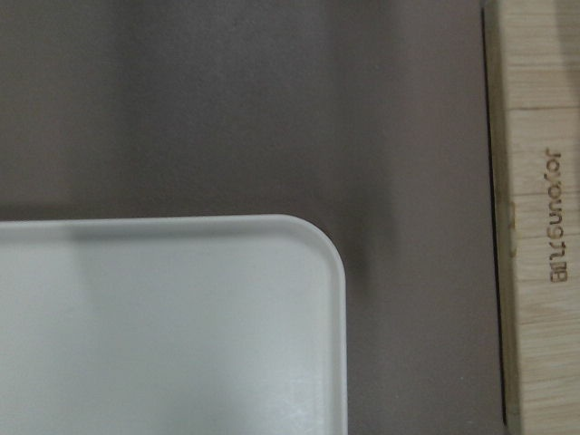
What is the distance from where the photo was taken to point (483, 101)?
8.87 inches

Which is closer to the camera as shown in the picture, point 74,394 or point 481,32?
point 74,394

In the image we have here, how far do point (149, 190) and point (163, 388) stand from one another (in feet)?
0.324

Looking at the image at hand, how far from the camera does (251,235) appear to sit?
21.3cm

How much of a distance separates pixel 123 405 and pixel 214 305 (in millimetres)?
66

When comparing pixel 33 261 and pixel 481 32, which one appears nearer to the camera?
pixel 33 261

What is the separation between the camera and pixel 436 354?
223mm

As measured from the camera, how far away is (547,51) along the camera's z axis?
0.214 m

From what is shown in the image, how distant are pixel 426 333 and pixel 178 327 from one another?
0.423 ft

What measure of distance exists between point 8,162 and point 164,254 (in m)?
0.088

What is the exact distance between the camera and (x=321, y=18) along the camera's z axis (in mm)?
218

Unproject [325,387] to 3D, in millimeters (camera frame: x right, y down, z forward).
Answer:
(18, 88, 216)

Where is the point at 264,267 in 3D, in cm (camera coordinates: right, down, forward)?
(-1.4, 2.6, 21.3)

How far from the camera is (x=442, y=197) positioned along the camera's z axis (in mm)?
223

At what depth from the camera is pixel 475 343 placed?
0.225 metres

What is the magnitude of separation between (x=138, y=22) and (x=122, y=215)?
3.82 inches

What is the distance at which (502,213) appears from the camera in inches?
8.62

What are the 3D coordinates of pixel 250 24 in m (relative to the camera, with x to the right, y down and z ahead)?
(-0.021, -0.098, 0.214)

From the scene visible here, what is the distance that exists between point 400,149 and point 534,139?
0.067m

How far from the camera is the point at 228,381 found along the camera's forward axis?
0.694ft

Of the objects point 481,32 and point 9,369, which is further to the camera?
point 481,32
